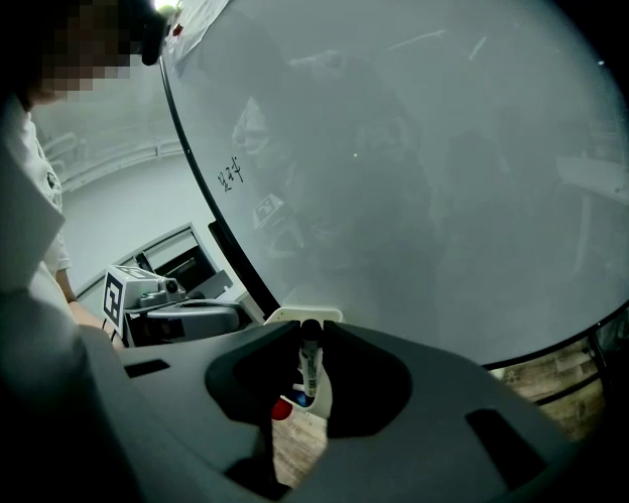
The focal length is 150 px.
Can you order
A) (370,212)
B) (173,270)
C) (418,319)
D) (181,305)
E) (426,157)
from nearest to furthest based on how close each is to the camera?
(426,157) < (370,212) < (418,319) < (181,305) < (173,270)

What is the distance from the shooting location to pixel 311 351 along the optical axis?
100 millimetres

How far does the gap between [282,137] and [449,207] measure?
5.05 inches

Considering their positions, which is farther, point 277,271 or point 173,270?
point 173,270

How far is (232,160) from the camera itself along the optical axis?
13.6cm

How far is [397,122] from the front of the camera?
66mm

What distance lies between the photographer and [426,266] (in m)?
0.098

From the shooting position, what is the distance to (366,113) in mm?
71

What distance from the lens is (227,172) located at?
5.83 inches

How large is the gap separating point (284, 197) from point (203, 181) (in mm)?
151

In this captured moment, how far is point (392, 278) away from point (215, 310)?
166 millimetres

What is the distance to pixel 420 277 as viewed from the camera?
10.4cm

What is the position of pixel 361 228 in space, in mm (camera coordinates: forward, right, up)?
(110, 35, 17)

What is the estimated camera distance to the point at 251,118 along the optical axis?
0.104m

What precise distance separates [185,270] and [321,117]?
244.0 centimetres

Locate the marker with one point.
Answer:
(308, 365)

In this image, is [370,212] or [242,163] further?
[242,163]

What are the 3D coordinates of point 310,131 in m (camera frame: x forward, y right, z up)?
(0.091, -0.002, 0.085)
